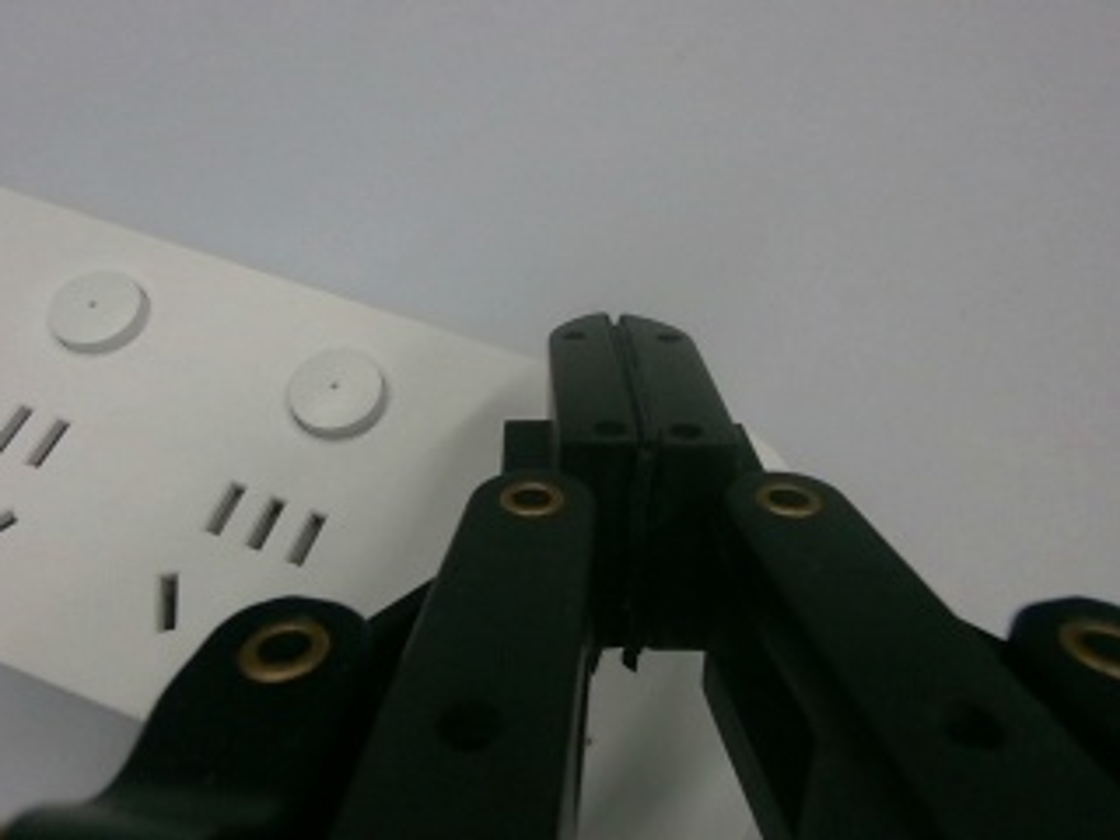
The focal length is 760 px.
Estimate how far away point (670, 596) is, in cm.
8.6
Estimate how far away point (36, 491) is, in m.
0.107
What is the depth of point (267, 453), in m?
0.112
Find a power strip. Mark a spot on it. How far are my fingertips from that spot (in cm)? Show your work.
Where the fingertips would meet: at (593, 387), depth: about 10.8 cm
Power strip: at (148, 442), depth: about 11.2 cm
Ahead = object depth - fingertip depth = 11.2 - 10.8 = 0.4 cm
Right of the fingertips: about -6.5 cm
Down from the fingertips: about 0.8 cm
Total distance = sqrt(ahead^2 + right^2 + down^2) = sqrt(0.4^2 + (-6.5)^2 + 0.8^2) = 6.6 cm
